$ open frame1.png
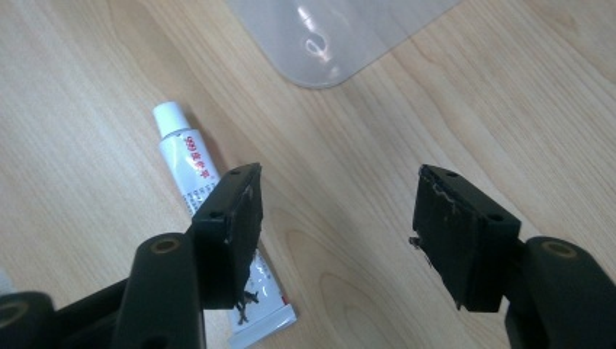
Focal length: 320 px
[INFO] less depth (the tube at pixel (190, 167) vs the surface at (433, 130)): tube at pixel (190, 167)
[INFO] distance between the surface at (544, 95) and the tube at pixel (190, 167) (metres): 0.213
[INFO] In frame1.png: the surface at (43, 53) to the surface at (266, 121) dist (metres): 0.128
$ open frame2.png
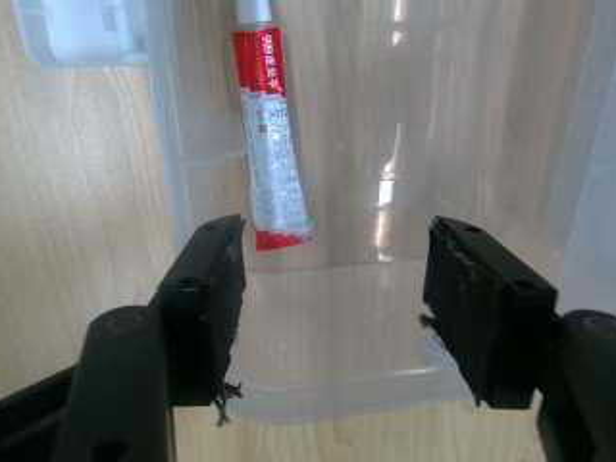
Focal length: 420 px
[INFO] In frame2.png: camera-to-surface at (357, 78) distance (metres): 0.211
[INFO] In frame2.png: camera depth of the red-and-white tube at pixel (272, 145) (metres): 0.192
